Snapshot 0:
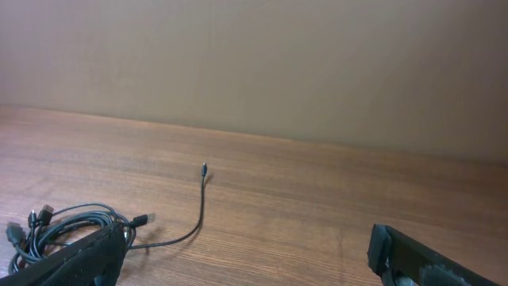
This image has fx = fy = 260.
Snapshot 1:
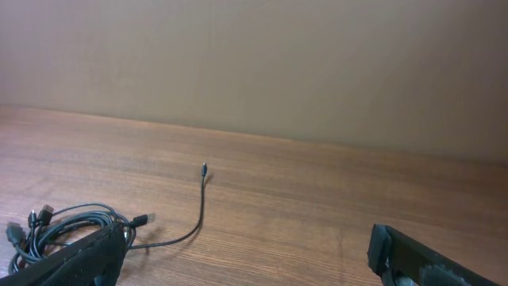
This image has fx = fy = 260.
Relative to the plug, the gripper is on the right.
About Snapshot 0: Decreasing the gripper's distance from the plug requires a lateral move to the left.
